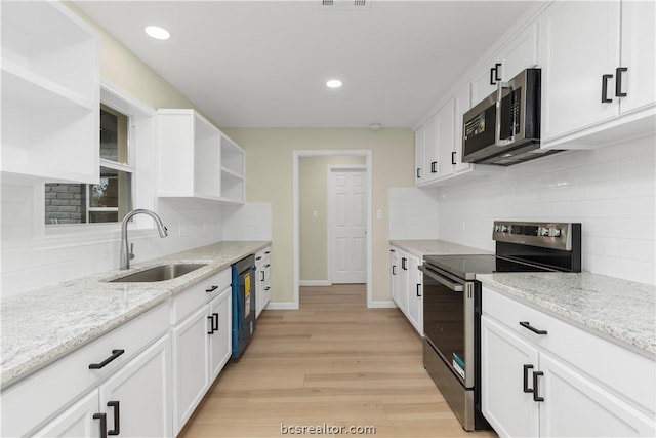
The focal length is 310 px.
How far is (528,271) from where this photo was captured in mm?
1794

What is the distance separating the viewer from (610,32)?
124 cm

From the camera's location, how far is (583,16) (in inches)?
53.5

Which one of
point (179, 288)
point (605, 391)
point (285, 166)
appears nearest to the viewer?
point (605, 391)

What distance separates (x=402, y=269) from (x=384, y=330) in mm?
694

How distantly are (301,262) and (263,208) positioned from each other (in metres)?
1.70

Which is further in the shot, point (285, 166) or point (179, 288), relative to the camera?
point (285, 166)

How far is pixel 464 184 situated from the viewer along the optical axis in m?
3.34

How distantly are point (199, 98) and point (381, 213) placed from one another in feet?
8.27

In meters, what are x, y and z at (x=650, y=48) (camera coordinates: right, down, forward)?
(1.14, -0.60, 1.10)

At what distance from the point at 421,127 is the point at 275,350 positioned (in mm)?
2993

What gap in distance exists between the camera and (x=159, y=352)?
1409 millimetres

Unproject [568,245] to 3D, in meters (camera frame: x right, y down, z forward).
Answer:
(1.32, 0.15, 1.70)

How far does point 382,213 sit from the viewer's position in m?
4.12

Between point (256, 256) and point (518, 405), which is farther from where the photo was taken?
point (256, 256)

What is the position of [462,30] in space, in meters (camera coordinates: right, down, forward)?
(0.84, -1.18, 1.93)

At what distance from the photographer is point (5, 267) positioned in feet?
4.33

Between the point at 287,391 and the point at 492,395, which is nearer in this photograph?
the point at 492,395

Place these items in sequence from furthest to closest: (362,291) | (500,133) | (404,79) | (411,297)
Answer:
1. (362,291)
2. (411,297)
3. (404,79)
4. (500,133)

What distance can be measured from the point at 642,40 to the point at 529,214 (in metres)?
1.29

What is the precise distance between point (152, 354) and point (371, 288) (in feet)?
10.2

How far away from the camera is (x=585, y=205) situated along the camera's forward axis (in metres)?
1.74

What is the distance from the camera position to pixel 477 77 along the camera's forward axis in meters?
2.35
